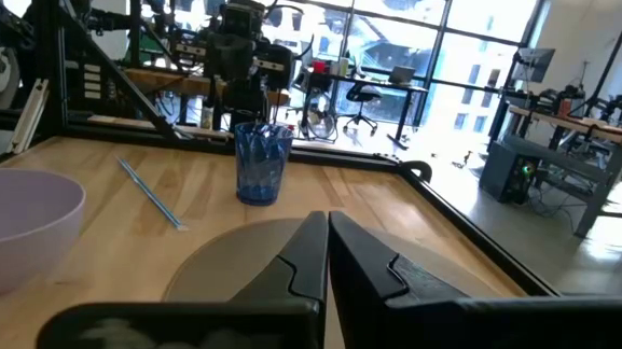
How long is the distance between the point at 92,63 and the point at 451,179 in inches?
144.94

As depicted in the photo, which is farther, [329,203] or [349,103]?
[349,103]

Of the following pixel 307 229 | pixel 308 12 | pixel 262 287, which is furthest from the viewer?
pixel 308 12

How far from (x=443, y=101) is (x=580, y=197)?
1.858 m

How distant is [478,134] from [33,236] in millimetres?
4969

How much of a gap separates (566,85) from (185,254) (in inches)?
184.31

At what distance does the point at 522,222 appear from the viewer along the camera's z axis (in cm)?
296.9

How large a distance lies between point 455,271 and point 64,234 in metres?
0.440

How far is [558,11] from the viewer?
3903 mm

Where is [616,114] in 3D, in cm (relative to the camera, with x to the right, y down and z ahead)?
(310.9, -61.0, 360.7)

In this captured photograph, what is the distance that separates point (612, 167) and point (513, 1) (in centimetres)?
240.4

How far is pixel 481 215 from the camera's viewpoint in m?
2.940

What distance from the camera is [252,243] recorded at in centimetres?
43.9

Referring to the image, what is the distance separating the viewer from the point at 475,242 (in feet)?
1.791

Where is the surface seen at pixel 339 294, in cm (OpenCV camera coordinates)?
(0.7, 3.1, 9.1)

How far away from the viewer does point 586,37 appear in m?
3.736

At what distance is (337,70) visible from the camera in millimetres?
3393

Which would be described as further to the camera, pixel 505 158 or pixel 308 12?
pixel 308 12

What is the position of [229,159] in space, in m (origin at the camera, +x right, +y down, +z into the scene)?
(-0.166, -0.030, 0.707)

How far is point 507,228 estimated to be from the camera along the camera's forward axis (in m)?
2.766

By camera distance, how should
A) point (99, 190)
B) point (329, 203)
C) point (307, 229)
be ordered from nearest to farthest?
point (307, 229) → point (99, 190) → point (329, 203)

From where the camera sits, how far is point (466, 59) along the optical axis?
4286mm

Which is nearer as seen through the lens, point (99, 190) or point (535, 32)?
point (99, 190)
